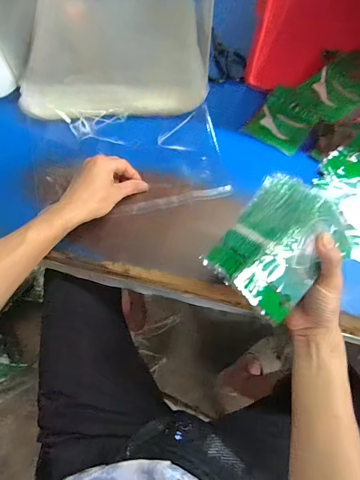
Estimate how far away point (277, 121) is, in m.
0.561
